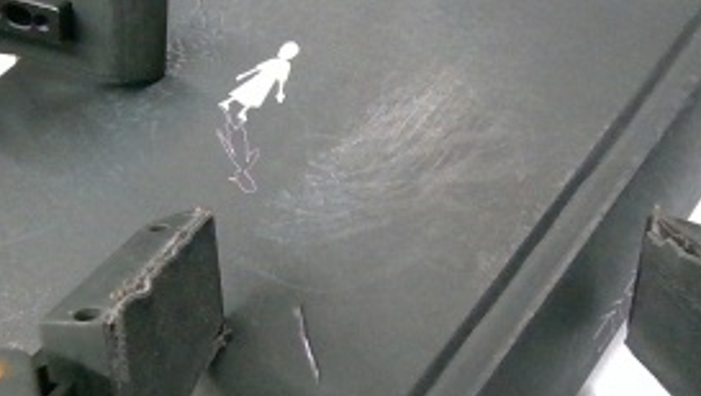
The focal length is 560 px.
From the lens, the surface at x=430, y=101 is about 13 centimetres away.
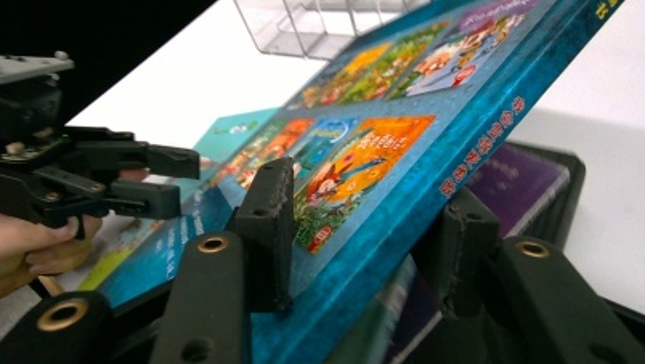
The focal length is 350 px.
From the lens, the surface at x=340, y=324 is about 8 centimetres away.
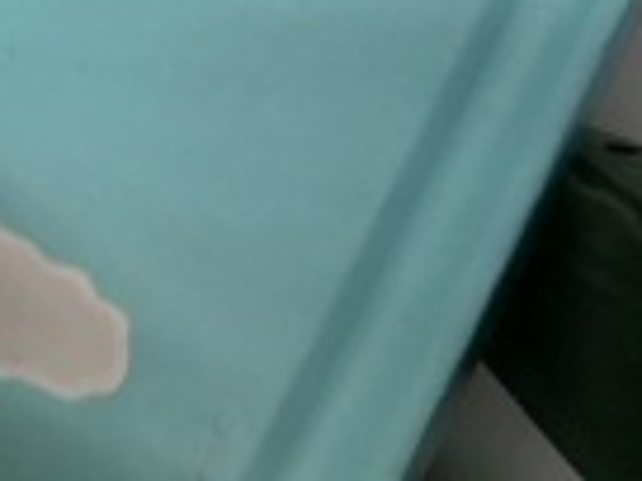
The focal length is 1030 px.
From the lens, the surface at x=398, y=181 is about 8 centimetres away.
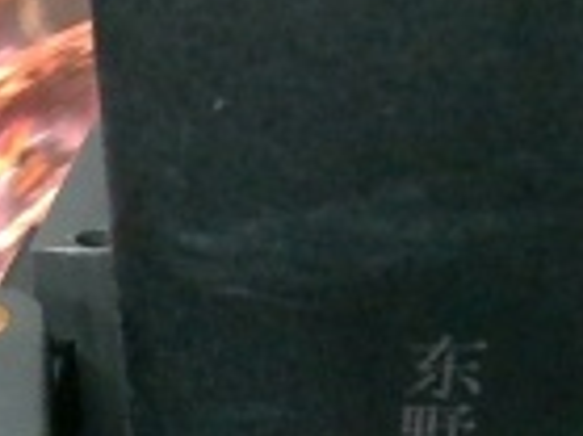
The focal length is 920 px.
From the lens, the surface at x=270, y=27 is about 5 centimetres away.
